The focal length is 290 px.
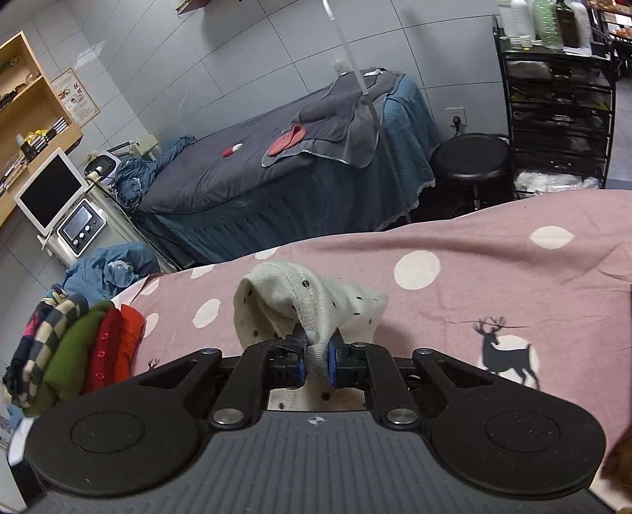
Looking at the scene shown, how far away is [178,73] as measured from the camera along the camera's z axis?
58.90 inches

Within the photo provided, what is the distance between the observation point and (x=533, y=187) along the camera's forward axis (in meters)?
0.67

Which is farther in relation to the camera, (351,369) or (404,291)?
(404,291)

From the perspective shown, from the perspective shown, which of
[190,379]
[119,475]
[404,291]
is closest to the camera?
[119,475]

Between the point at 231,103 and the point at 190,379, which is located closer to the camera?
the point at 190,379

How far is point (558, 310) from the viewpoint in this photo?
0.23 meters

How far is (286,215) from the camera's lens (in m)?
1.01

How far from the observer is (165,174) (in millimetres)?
1615

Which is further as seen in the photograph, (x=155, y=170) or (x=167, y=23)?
(x=155, y=170)

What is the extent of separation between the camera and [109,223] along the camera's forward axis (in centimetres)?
106.9

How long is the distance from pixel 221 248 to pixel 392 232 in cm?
114.0

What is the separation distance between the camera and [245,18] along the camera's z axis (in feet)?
3.56

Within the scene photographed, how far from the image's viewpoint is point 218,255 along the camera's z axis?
1482 mm

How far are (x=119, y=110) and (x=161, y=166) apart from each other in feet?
2.75

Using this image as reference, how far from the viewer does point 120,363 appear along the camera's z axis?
49.5cm

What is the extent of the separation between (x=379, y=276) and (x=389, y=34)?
1.10 metres

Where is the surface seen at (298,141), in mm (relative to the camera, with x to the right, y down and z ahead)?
(-48, -324, 788)

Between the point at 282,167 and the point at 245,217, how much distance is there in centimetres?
37.7

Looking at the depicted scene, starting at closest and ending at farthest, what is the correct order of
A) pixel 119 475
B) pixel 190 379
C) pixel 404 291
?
pixel 119 475
pixel 190 379
pixel 404 291

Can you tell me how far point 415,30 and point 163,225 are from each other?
1568mm

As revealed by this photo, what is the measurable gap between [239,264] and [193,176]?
33.97 inches

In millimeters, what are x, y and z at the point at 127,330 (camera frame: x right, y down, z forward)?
(-427, 165, 561)

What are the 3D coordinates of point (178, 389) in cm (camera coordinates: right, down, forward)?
(-3.4, 3.3, 6.3)
